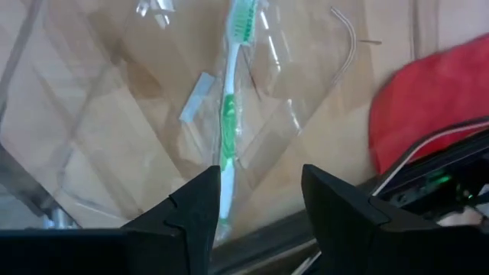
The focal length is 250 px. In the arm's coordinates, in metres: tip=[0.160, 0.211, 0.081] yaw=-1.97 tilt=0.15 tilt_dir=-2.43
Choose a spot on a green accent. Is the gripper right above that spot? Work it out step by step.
Green accent: pixel (228, 121)
Going straight down, the gripper lands at: (241, 111)
Offset right in the picture ≈ -0.010 m
Offset up in the picture ≈ -0.007 m
Picture right, in the arm's axes = (cos(yaw), sin(yaw)) = (cos(-1.97), sin(-1.97)) = (-0.389, -0.921)
Picture up, in the arm's axes = (-sin(yaw), cos(yaw)) = (0.921, -0.389)
Move = offset right × picture right + offset up × picture up = -0.010 × (-0.389, -0.921) + (-0.007) × (0.921, -0.389) = (-0.003, 0.012) m
Target = tip + move = (0.160, 0.211) + (-0.003, 0.012) = (0.157, 0.223) m
Distance to move = √((-0.003)² + 0.012²) = 0.012 m
Lined up (within 0.02 m)? 0.012 < 0.02, so yes
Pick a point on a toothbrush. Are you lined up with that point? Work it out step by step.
Toothbrush: pixel (240, 24)
Going straight down, the gripper lands at: (241, 111)
Offset right in the picture ≈ -0.001 m
Offset up in the picture ≈ 0.061 m
Picture right, in the arm's axes = (cos(yaw), sin(yaw)) = (cos(-1.97), sin(-1.97)) = (-0.389, -0.921)
Picture up, in the arm's axes = (-sin(yaw), cos(yaw)) = (0.921, -0.389)
Move = offset right × picture right + offset up × picture up = -0.001 × (-0.389, -0.921) + 0.061 × (0.921, -0.389) = (0.057, -0.023) m
Target = tip + move = (0.160, 0.211) + (0.057, -0.023) = (0.217, 0.188) m
Distance to move = √(0.057² + (-0.023)²) = 0.061 m
Lined up (within 0.02 m)? 0.061 ≥ 0.02, so no
